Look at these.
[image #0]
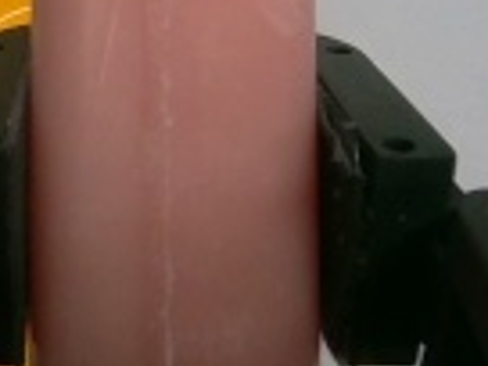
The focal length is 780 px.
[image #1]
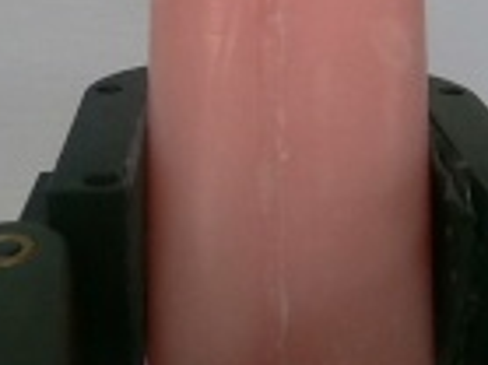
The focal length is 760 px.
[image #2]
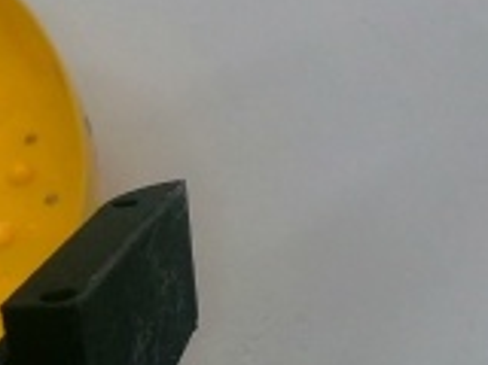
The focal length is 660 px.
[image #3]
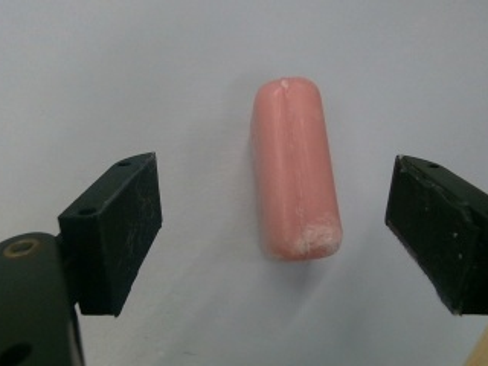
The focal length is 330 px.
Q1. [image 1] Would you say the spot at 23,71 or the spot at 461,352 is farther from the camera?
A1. spot at 23,71

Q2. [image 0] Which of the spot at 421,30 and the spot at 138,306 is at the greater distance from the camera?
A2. spot at 421,30

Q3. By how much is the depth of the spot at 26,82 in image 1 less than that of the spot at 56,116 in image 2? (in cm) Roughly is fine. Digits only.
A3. 5

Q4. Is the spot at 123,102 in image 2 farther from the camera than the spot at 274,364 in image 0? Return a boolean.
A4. true

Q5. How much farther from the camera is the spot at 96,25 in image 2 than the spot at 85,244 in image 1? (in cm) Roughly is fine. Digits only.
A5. 21

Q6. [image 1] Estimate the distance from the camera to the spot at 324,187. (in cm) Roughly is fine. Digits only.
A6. 7

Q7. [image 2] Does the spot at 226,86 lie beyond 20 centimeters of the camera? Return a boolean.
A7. true

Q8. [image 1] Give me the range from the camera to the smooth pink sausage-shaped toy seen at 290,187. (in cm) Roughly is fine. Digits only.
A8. 7

